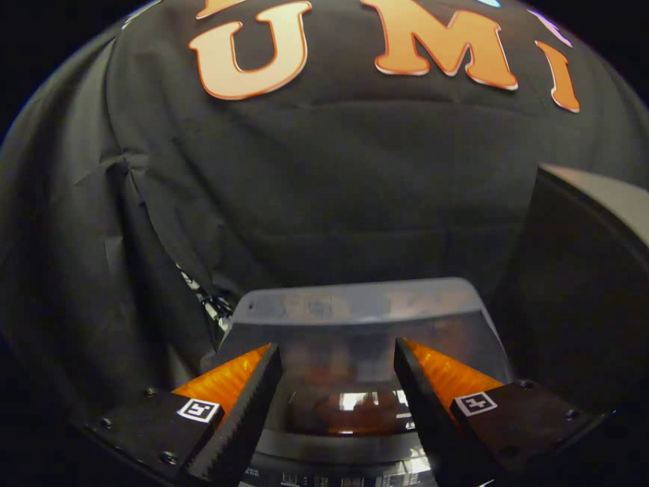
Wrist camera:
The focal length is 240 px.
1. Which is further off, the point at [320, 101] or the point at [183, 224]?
The point at [183, 224] is more distant.
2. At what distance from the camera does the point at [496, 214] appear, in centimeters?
Close to 55.6 cm.
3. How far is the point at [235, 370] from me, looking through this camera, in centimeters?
I'd estimate 10.8 cm.
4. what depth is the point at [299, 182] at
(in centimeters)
It's roughly 58.9 cm from the lens.
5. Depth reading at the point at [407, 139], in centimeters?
Looks like 48.4 cm.
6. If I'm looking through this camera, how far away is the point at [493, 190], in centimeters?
Roughly 51.8 cm.
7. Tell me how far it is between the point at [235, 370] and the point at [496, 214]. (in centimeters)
72.6 cm or so.
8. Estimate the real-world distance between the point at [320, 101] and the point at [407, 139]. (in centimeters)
About 22.5 cm apart.
